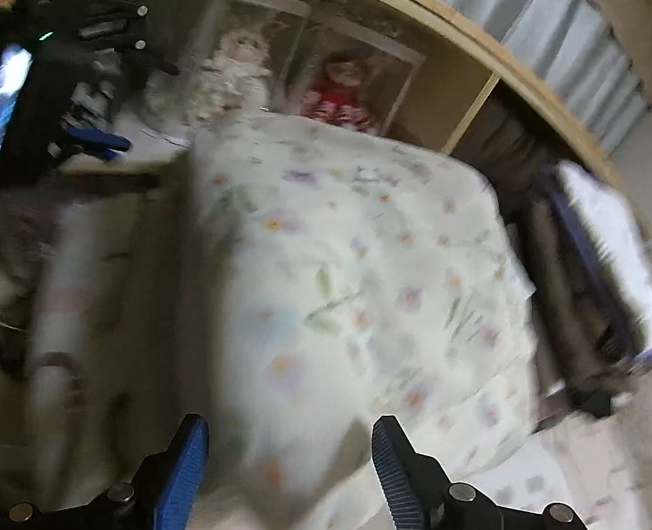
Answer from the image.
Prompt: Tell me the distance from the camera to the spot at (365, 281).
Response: Roughly 7.0 inches.

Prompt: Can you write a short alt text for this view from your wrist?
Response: A gripper reaches toward a pale floral cloth, with boxed dolls and a pile of dark fabric behind it.

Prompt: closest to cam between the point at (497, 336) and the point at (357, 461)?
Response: The point at (357, 461).

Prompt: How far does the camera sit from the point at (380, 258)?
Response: Roughly 7.6 inches.

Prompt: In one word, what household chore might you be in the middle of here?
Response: Tidying

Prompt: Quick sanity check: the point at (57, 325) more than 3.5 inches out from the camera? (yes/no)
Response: Yes.

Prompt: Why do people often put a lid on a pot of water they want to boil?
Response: To trap heat so it boils faster

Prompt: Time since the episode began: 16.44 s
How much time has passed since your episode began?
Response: 16.44 seconds have passed since the episode began.

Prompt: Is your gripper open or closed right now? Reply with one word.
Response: Open

